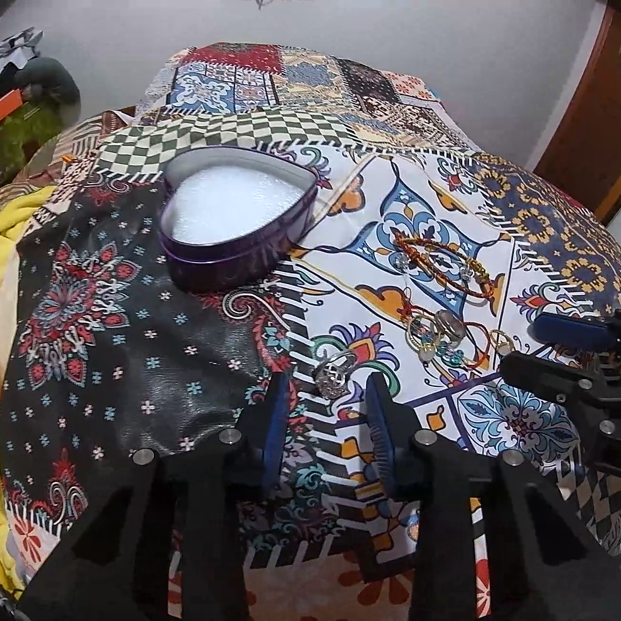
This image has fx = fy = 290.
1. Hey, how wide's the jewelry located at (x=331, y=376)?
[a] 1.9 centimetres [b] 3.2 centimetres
a
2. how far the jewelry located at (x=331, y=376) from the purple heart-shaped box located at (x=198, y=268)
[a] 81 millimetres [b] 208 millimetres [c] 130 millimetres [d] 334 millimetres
a
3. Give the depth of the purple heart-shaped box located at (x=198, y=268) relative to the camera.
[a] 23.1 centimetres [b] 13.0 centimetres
b
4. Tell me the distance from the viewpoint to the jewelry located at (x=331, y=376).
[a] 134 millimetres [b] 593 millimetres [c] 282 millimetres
a
